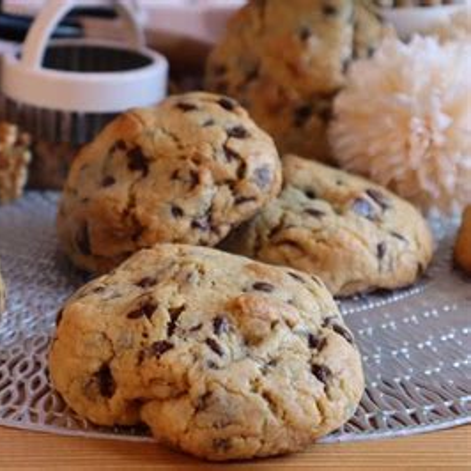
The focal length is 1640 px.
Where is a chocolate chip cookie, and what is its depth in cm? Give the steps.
Location: (209, 355)
Endpoints: (57, 330), (362, 376)
Span in pixels = √((362 − 57)² + (376 − 330)²) = 308 px
Real span ≈ 9.1 cm
Distance from the camera = focal length × real span / span in pixels = 1640 × 9.1 / 308 = 48.5 cm
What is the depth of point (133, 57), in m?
0.69
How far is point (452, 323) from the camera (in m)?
0.56
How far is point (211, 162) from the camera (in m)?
0.55
